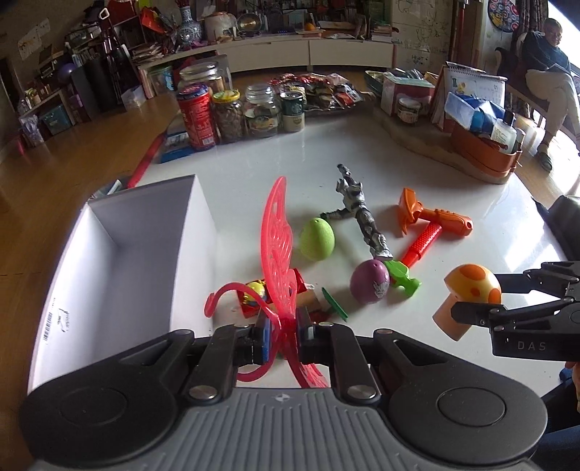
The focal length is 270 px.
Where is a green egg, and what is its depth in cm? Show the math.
Location: (317, 236)
Endpoints: (299, 239), (334, 239)
Apparent span = 334 − 299 = 35 px
Real span ≈ 4.5 cm
Distance from the camera = focal length × real span / apparent span = 270 × 4.5 / 35 = 34.7 cm
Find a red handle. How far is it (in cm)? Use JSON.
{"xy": [413, 254], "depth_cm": 35.0}
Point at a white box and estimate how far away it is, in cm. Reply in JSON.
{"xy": [133, 277], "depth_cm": 37.6}
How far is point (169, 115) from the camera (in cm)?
150.8
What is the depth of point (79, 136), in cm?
166.7
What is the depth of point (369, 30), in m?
1.519
